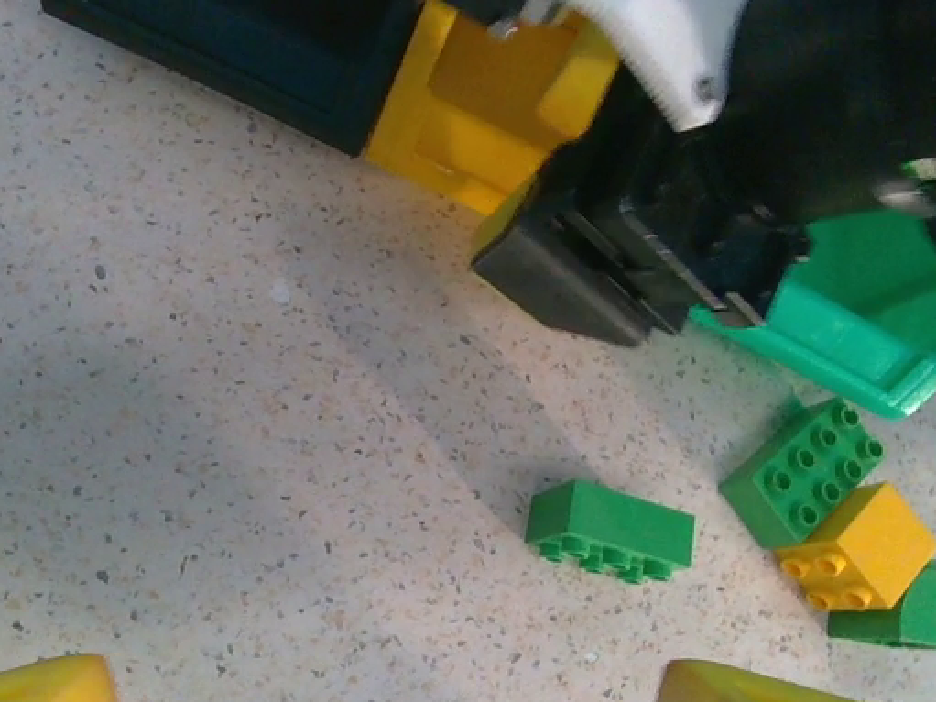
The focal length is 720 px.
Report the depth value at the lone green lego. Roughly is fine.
Relative to the camera, the lone green lego sits at a depth of 239 mm.
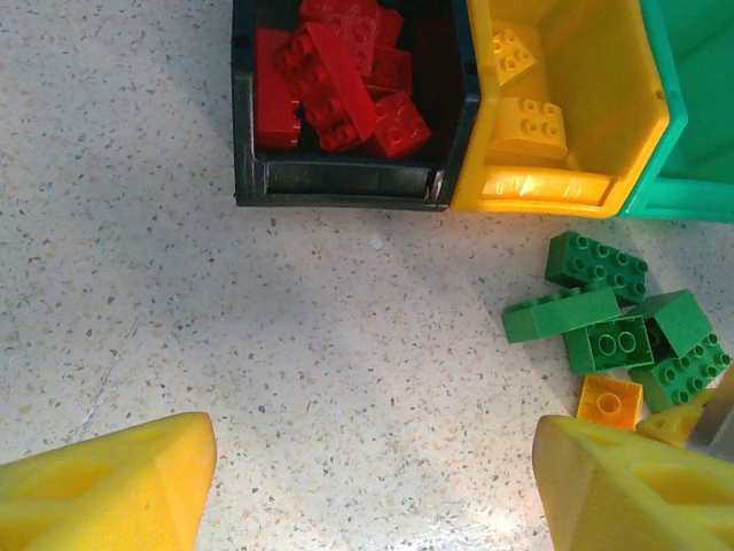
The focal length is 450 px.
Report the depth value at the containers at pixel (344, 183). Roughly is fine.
Relative to the camera, the containers at pixel (344, 183) sit at a depth of 241 mm.
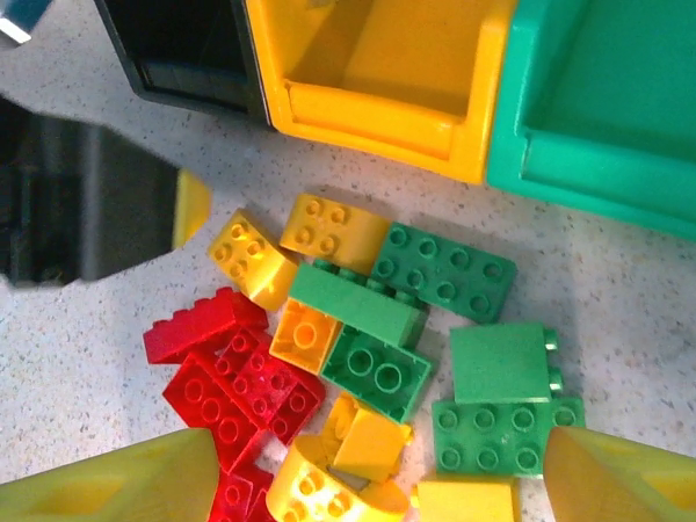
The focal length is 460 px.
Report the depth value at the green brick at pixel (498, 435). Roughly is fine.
Relative to the camera, the green brick at pixel (498, 435) sits at a depth of 193 mm.
